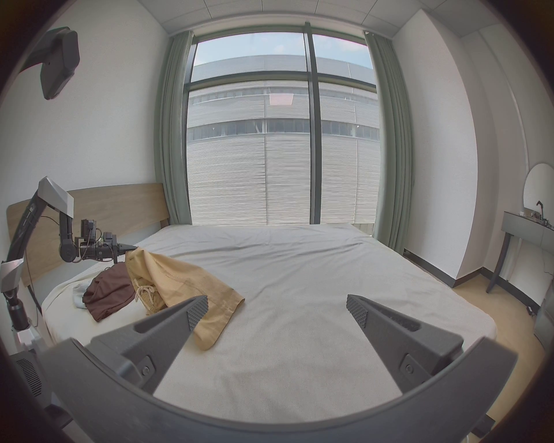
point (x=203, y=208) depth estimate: 156 cm.
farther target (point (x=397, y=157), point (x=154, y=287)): Point (x=397, y=157).
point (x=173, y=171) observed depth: 131 cm.
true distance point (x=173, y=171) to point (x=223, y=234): 88 cm.
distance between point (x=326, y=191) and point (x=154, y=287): 151 cm.
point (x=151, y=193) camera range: 120 cm.
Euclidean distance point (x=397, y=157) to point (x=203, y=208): 217 cm.
